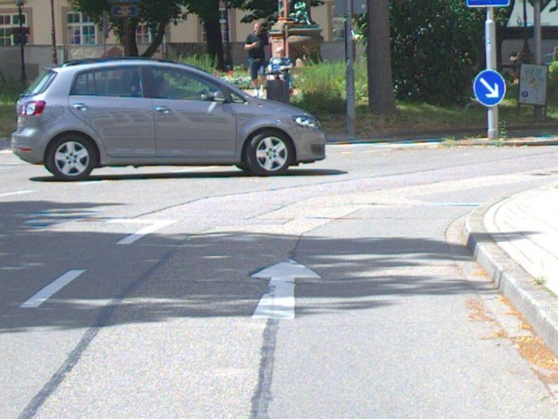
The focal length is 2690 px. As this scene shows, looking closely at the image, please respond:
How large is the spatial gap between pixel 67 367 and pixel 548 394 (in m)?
2.43

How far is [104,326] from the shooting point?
15110mm

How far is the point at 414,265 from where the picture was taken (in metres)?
19.7

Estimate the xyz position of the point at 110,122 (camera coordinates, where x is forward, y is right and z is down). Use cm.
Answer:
(3499, -220, -113)

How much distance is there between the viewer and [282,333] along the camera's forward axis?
14793 mm

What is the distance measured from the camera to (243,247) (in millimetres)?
21764

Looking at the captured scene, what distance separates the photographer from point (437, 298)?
16942 millimetres

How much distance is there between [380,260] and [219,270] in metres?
1.63

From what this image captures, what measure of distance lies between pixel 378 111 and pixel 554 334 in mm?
37201

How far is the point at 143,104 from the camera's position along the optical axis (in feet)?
115

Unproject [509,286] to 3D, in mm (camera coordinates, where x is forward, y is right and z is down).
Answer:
(17887, 1536, 505)

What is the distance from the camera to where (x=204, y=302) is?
54.2ft

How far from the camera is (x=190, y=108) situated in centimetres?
3507

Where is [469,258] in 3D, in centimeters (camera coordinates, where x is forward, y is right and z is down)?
(2052, 145, 37)

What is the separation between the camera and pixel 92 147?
3502 cm

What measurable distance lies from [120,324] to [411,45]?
39089 millimetres

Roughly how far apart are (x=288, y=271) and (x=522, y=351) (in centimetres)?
550
